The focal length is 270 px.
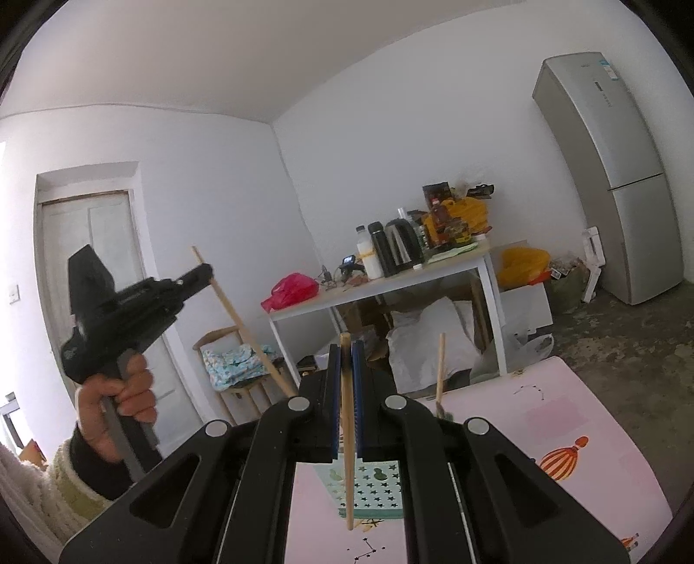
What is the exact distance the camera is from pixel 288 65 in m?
1.847

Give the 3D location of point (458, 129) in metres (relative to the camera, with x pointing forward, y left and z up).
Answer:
(1.750, -0.927, 1.269)

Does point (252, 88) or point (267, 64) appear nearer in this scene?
point (267, 64)

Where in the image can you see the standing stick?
[440,368]

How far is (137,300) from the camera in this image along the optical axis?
172mm

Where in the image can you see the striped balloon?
(559, 459)

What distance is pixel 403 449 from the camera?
0.216 ft

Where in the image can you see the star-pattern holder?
(372, 481)

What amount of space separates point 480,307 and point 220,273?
1.763 metres

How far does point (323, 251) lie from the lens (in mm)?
2706

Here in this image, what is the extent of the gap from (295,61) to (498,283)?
103.09 inches

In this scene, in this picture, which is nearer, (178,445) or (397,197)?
(178,445)

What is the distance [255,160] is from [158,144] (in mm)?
1036

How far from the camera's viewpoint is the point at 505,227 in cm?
175.9

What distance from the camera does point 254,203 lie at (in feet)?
7.345

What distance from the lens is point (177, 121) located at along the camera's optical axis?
1.669 m

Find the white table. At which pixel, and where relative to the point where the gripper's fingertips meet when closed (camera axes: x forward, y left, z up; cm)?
[391, 286], offset (87.0, -17.7, 3.5)

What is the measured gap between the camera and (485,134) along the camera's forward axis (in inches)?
64.73

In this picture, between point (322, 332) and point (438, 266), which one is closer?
point (438, 266)

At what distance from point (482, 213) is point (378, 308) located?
1.141m

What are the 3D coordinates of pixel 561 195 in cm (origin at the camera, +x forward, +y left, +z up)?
(144.7, -167.3, 70.3)

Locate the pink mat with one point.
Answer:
[559, 416]
